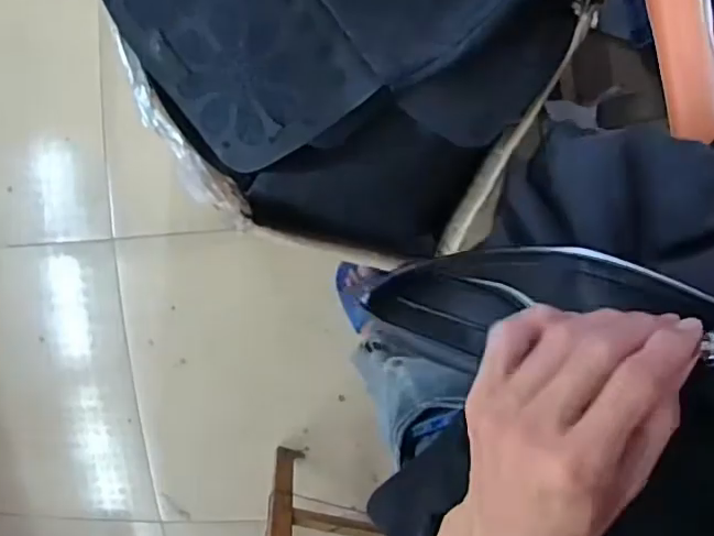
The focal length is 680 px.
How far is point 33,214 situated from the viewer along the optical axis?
1245 mm

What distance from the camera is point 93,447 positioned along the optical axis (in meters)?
1.283

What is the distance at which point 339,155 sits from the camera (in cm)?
67.3

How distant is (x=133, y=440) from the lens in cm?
128.9

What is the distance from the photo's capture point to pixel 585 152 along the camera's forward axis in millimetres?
412

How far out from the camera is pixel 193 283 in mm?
1234

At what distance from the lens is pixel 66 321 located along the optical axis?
49.24 inches

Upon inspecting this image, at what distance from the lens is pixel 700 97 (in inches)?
19.76
